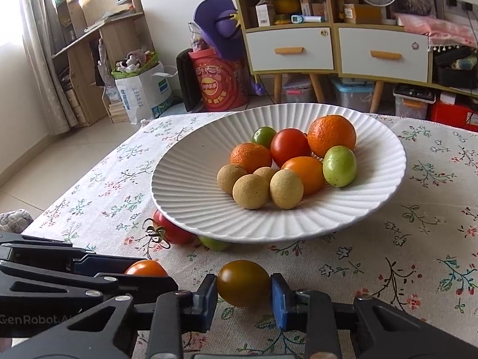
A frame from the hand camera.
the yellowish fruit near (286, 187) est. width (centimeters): 2.4
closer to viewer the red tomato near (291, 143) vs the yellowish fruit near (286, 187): yellowish fruit
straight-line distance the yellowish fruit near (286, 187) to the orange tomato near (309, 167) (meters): 0.032
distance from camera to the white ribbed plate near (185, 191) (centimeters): 21.3
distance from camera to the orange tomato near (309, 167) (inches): 7.9
